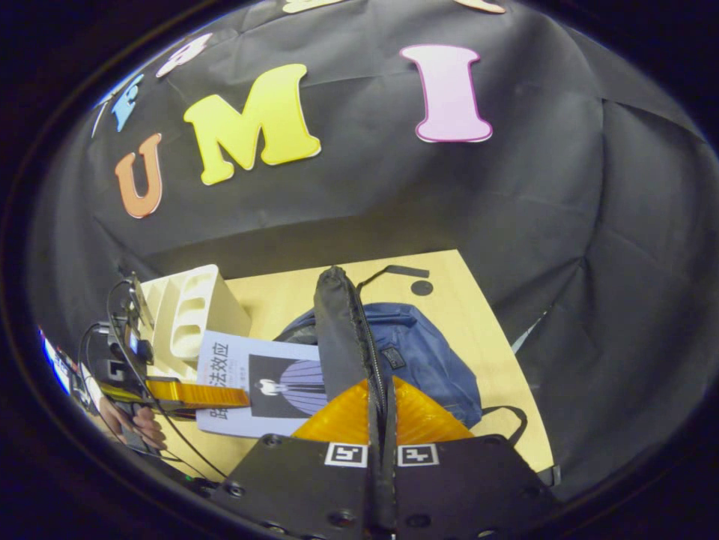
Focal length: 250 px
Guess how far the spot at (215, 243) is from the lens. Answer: 27.0 in
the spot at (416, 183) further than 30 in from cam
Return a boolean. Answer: false
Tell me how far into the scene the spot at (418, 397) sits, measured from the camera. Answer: 4.2 in
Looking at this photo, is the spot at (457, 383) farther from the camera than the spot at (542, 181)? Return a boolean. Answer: false
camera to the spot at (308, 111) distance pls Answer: 17.4 in
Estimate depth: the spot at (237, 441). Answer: 12.9 in
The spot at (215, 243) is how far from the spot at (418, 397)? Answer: 30.6 in
